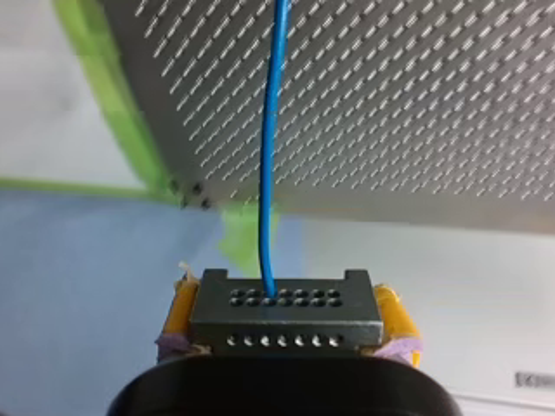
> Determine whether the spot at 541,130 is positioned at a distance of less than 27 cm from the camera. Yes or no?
No
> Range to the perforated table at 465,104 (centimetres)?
41.5 cm
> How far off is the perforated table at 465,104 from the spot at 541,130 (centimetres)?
6.6 cm
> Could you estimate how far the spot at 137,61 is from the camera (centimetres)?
45.0 cm
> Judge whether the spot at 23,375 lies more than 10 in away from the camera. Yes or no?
Yes
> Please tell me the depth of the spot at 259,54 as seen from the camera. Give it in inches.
16.5 in
